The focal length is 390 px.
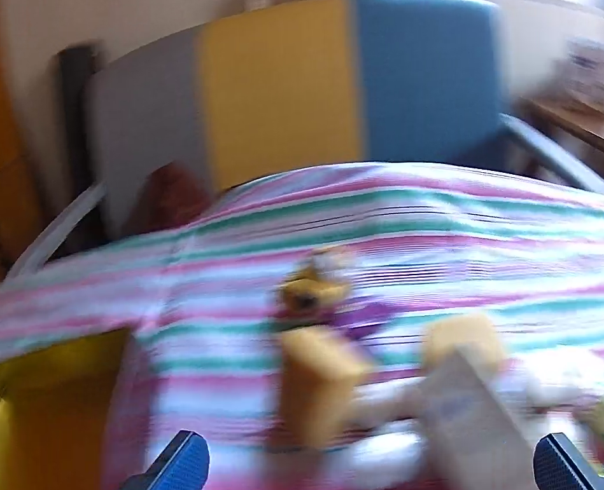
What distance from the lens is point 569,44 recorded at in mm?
836

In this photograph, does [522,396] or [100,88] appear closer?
[522,396]

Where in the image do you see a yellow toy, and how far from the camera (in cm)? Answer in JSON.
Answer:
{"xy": [309, 288], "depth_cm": 34.3}

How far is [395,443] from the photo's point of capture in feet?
0.653

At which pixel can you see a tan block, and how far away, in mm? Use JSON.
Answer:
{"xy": [320, 382], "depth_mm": 223}

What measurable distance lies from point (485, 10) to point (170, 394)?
106.5 centimetres

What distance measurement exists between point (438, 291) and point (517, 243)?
0.436 feet

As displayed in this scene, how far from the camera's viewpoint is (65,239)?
970mm

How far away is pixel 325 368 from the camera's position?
224 millimetres

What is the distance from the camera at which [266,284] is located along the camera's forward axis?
0.421 metres

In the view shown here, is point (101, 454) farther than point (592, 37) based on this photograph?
No

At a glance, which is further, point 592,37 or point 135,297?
point 592,37

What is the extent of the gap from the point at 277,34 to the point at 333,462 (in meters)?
0.943

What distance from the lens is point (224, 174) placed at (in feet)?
3.276

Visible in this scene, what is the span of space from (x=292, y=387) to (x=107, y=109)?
1051 mm

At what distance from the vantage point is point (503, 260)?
0.387 m

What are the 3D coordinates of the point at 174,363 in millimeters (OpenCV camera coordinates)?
(-121, 104, 338)

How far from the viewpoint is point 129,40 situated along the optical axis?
1.103m

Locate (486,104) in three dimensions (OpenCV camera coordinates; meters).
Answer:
(0.438, -0.373, 0.862)

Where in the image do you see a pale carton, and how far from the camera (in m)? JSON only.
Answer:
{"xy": [475, 439], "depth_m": 0.174}
